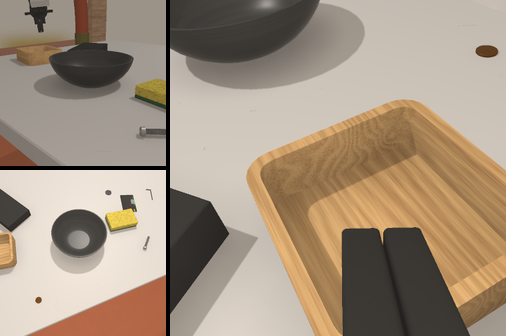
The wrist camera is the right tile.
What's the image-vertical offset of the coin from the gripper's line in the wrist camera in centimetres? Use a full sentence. In the eye-in-hand camera, the up/down gap between the gripper's aim and the coin is 4.6 centimetres up.
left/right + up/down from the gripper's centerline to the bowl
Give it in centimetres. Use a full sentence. Depth aside, aligning with the bowl needs a move of 13.5 centimetres left and 8.9 centimetres up.
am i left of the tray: yes
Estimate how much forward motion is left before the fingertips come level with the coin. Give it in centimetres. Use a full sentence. Moving straight along its axis, the tool tip reaches the level of the coin after 25.6 centimetres.
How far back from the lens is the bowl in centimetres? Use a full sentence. The bowl is at a depth of 40.7 centimetres.
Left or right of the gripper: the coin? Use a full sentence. The side of the gripper that the coin is on is the right.
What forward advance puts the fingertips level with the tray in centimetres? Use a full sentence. For the fingertips to be even with the tray, the arm must advance 12.7 centimetres.
